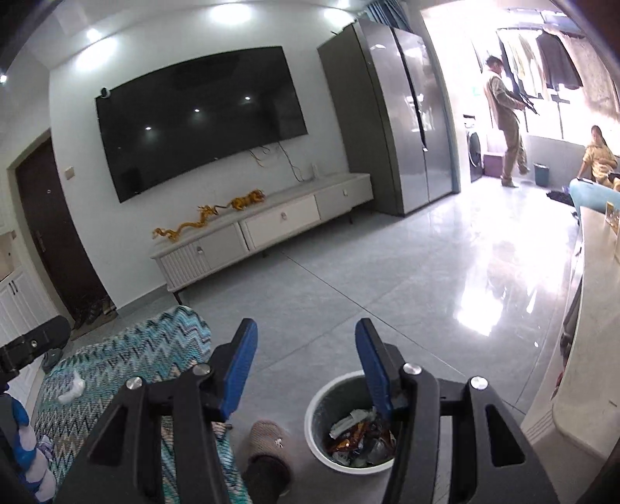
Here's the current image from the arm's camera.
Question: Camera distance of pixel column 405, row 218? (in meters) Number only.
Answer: 1.854

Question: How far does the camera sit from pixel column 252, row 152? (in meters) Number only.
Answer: 1.681

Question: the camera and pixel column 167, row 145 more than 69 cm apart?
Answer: Yes.

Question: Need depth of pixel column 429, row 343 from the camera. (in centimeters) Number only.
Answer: 78.9

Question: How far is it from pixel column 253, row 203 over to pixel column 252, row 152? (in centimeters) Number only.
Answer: 42.3

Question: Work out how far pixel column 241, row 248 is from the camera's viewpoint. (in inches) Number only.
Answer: 63.1

